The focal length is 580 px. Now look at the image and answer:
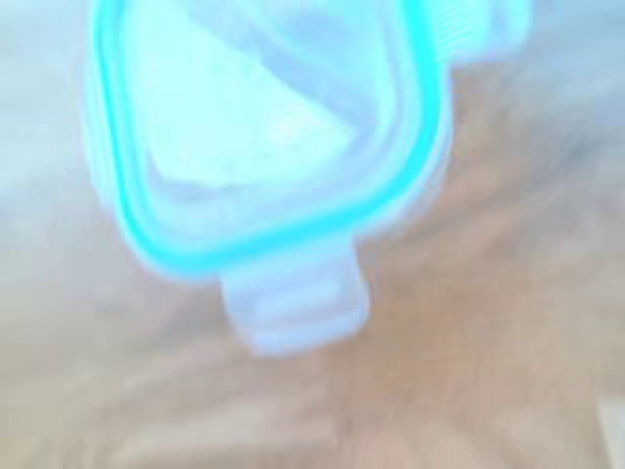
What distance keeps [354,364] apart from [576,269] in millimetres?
93

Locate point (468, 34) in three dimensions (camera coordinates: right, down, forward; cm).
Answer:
(5.8, -8.0, 23.2)

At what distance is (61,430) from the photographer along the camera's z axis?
30.1 cm

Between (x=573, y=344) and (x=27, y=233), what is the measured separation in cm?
27.5

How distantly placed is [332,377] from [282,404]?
26mm

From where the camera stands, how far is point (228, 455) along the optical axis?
0.861 ft

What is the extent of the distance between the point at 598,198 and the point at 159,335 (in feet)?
0.654

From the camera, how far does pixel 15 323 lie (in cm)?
32.2

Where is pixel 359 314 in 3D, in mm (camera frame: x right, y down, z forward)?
(16, 32, 243)

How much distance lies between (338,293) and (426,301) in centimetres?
3.7

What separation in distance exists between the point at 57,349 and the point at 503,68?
254 millimetres

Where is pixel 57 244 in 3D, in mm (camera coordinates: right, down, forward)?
(-139, 4, 311)

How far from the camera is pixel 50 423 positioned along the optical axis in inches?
11.99

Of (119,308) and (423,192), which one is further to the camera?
(119,308)

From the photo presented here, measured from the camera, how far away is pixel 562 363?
0.212m

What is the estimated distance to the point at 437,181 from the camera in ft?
0.767

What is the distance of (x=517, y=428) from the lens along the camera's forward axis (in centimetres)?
21.7

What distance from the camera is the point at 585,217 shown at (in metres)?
0.213

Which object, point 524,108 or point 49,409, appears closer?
point 524,108

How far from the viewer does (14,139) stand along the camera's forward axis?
1.079 feet
